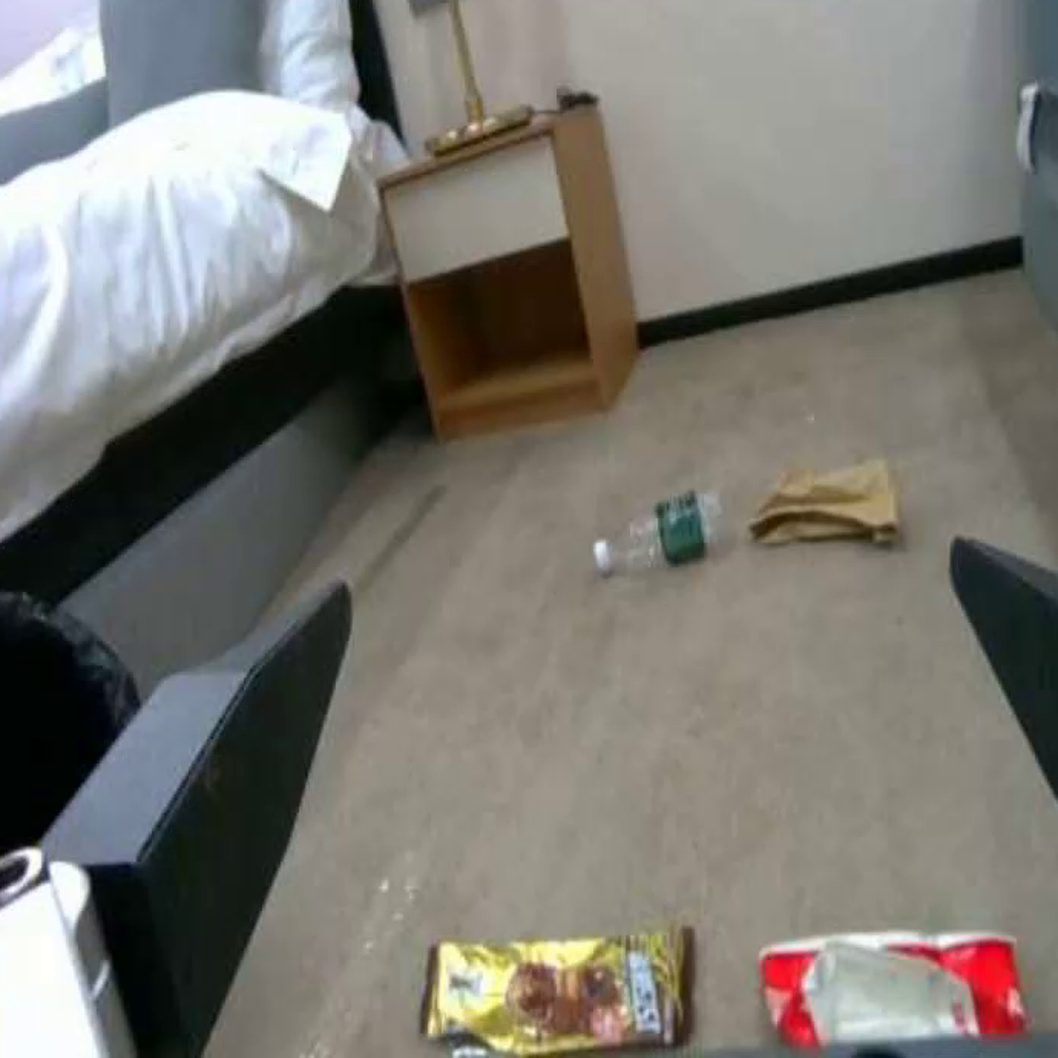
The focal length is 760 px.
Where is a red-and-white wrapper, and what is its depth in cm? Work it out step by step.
Position in the image: (887, 983)
Edges: (764, 994), (1016, 979)
Size in pixels = √((1016 − 764)² + (994 − 979)²) = 252 px
Physical size ≈ 15.7 cm
Depth = focal length × physical size / size in pixels = 760 × 15.7 / 252 = 47.3 cm
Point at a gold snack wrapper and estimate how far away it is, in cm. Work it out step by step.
Position in the image: (560, 994)
Edges: (423, 1002), (688, 986)
Size in pixels = √((688 − 423)² + (1002 − 986)²) = 265 px
Physical size ≈ 20.2 cm
Depth = focal length × physical size / size in pixels = 760 × 20.2 / 265 = 57.9 cm
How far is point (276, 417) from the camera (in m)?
1.331
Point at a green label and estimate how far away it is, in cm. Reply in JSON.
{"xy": [683, 538], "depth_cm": 98.8}
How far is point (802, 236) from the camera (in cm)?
163.6
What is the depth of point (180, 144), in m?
1.197
